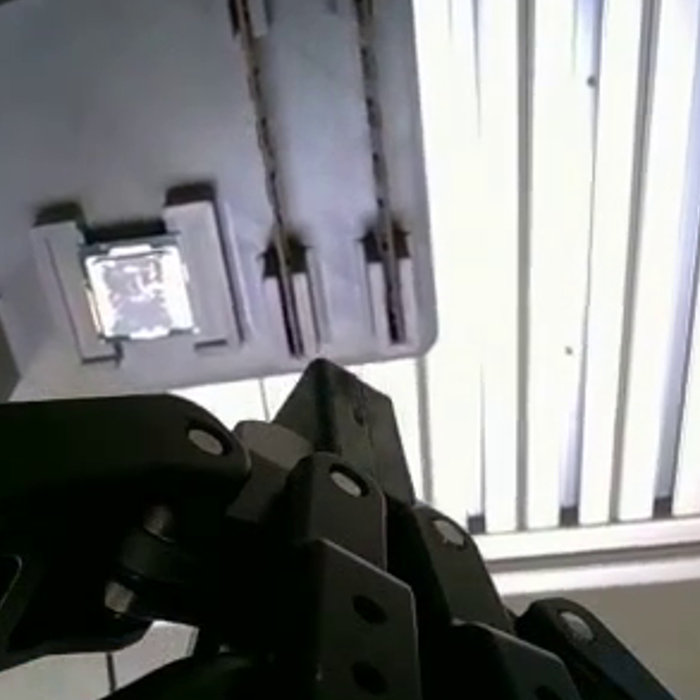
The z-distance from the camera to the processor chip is 32.9 centimeters.
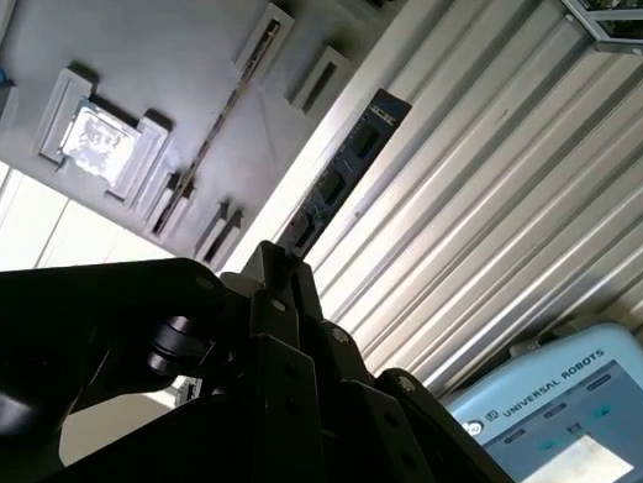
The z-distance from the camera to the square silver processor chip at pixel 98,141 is 28.0 centimeters.
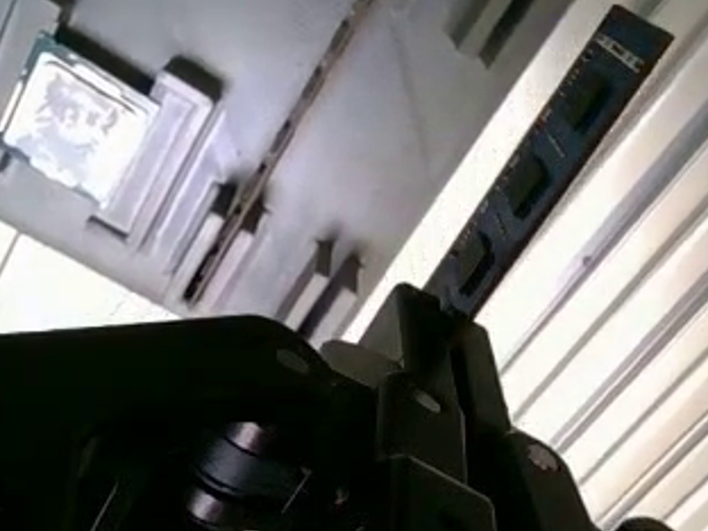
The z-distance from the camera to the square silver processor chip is 25.9 centimeters.
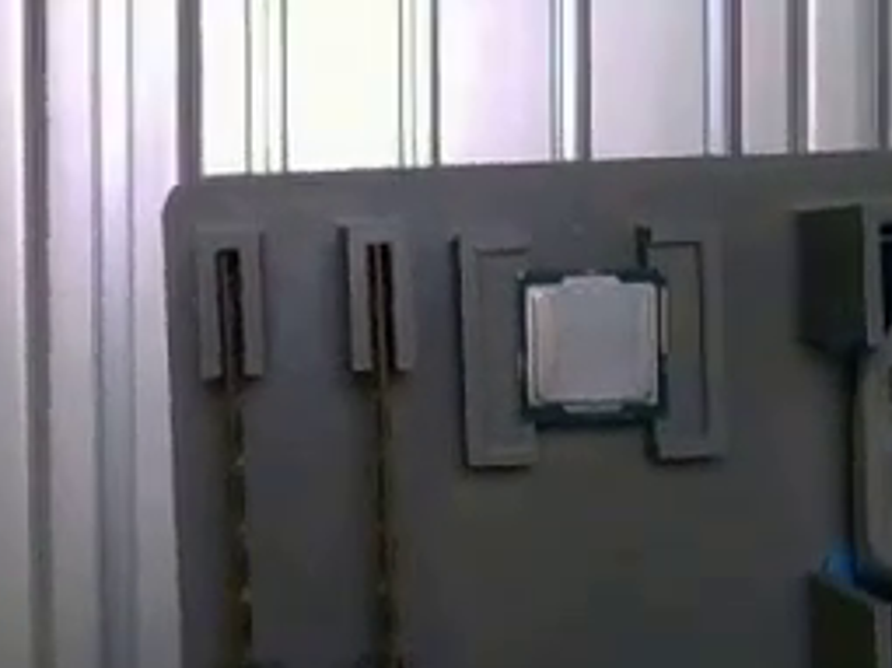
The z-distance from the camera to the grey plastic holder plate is 34.9 centimeters.
